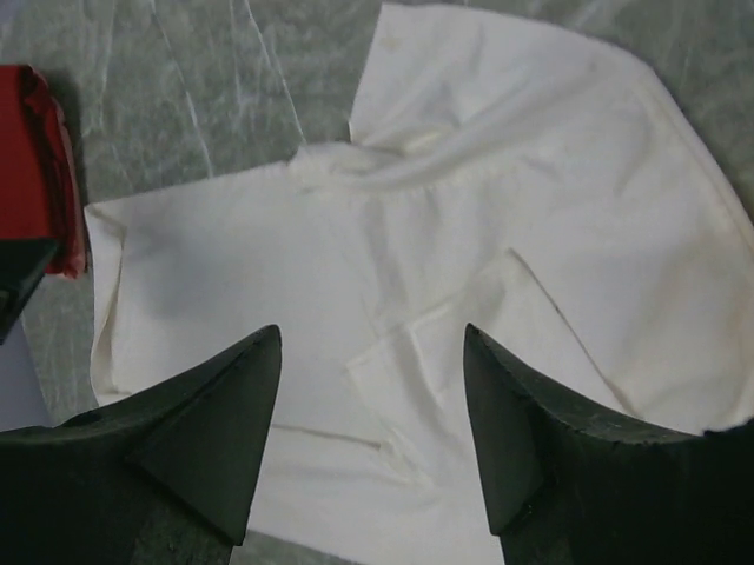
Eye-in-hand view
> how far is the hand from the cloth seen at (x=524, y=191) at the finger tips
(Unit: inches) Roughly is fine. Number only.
7
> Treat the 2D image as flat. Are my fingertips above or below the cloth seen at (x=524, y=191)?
below
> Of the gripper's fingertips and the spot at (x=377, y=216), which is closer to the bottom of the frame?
the gripper's fingertips
